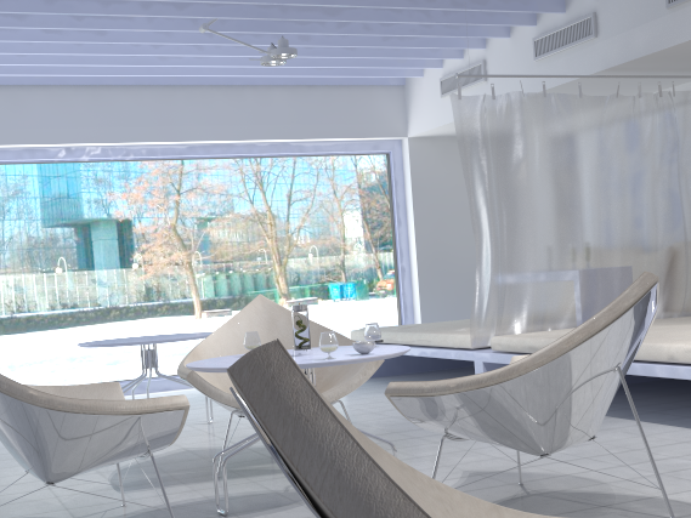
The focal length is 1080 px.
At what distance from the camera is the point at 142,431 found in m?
3.41

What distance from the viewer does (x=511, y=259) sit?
6.63m

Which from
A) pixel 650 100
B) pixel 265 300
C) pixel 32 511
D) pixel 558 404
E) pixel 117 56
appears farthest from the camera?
pixel 117 56

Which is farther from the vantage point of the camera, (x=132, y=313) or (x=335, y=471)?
(x=132, y=313)

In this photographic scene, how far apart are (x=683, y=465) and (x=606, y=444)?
60 cm

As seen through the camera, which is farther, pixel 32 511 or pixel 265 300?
pixel 265 300

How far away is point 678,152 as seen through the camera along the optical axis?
7.07 metres

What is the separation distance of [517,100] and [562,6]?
98 centimetres

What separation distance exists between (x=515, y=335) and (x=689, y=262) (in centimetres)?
157

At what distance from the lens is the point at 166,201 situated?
1047cm

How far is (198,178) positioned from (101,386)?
662cm

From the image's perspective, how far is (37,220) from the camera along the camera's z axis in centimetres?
999

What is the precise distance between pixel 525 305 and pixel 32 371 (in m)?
5.23

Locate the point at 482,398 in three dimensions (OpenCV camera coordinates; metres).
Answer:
(0.41, 0.41, 3.17)

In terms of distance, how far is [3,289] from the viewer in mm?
9848

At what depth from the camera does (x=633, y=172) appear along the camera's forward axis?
696cm

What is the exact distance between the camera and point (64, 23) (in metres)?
6.66

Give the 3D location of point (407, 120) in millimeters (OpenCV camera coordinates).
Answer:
(542, -1205, 9494)

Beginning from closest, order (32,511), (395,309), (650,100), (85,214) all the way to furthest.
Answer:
(32,511) < (650,100) < (85,214) < (395,309)

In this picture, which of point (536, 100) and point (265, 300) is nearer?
point (265, 300)

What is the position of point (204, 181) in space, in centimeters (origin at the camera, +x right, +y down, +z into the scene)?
(-138, -76, 1062)

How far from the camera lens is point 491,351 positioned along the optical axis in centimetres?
651

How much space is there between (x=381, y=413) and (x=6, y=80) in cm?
404
